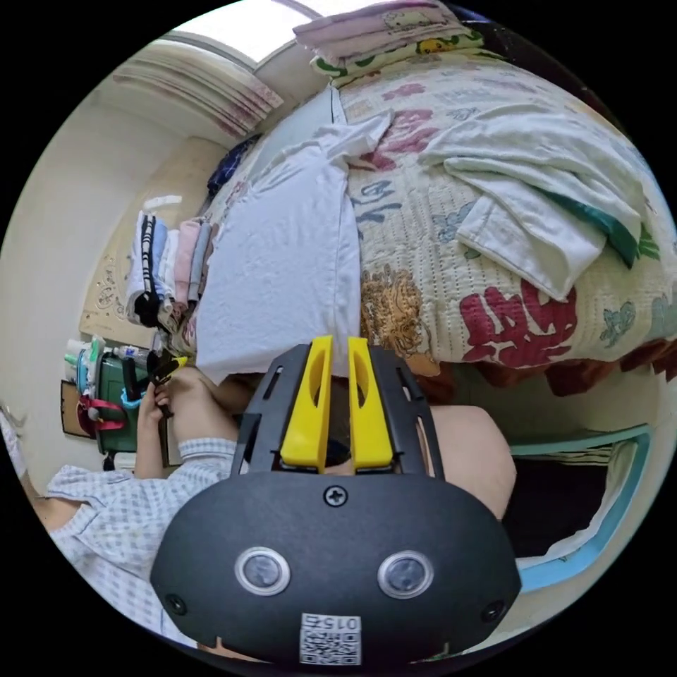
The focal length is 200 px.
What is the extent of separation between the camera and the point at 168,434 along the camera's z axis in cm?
88.6

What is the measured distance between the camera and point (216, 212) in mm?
1125

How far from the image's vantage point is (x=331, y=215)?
1.148 feet

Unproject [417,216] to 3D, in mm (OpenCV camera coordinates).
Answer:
(125, -203, 266)

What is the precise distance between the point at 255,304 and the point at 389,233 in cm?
32.4

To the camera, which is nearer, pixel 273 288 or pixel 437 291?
pixel 437 291

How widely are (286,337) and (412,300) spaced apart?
0.721 feet

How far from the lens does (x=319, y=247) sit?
0.346 metres

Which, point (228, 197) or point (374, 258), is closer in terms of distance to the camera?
point (374, 258)

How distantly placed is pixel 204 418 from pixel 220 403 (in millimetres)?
117

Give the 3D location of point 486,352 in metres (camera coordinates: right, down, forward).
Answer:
(0.205, 0.013, 0.231)

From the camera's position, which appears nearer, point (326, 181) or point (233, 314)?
point (326, 181)

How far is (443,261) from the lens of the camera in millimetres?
241

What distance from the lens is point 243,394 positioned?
850 millimetres

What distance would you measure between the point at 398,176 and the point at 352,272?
0.239 metres

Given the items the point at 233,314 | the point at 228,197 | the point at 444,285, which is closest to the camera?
the point at 444,285

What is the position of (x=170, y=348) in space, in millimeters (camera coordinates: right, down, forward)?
(-1030, 31, 965)

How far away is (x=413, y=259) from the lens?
0.263 meters

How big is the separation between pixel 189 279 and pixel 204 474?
840mm

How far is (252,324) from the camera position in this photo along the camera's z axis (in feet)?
1.403

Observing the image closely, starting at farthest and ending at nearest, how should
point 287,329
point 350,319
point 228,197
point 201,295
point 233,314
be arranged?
point 228,197 → point 201,295 → point 233,314 → point 287,329 → point 350,319

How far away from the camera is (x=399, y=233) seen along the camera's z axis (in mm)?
280

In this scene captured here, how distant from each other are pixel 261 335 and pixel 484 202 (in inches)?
18.24
